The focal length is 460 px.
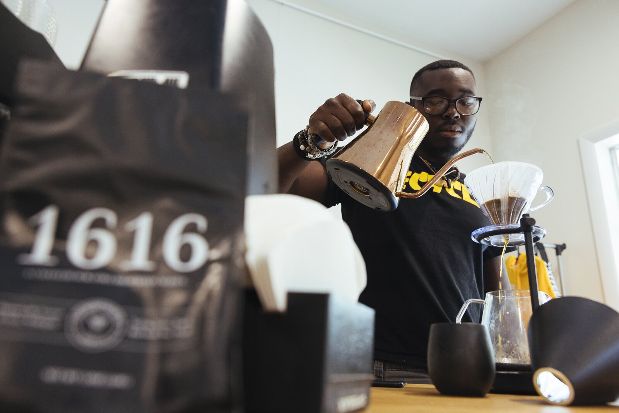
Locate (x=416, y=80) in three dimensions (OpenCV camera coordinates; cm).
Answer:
(31, -36, 132)

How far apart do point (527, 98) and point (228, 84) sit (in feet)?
8.24

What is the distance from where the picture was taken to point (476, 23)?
94.6 inches

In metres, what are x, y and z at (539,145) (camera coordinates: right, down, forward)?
(1.14, -0.30, 2.29)

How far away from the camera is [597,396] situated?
0.40 metres

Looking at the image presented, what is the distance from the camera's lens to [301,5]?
2225 millimetres

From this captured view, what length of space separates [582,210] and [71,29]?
2234 millimetres

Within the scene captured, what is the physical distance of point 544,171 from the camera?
2217 mm

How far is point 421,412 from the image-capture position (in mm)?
327

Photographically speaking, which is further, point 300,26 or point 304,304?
point 300,26

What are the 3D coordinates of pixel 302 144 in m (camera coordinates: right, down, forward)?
(-0.01, -0.11, 0.80)

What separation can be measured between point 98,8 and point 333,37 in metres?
1.06

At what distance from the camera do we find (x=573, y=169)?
6.95 feet

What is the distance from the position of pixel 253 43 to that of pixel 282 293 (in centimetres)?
19

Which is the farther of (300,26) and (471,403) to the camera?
(300,26)

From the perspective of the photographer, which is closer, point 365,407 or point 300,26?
point 365,407

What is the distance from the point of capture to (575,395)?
1.29 feet

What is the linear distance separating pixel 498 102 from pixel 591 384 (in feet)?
8.14

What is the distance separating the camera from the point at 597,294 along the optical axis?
76.8 inches

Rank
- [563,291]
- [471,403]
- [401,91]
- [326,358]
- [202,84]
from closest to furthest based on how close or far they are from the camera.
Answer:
1. [326,358]
2. [202,84]
3. [471,403]
4. [563,291]
5. [401,91]

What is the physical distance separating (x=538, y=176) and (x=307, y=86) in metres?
1.43

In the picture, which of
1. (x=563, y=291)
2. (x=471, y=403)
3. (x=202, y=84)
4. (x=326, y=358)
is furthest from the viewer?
(x=563, y=291)

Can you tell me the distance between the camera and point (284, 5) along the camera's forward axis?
2.19 meters
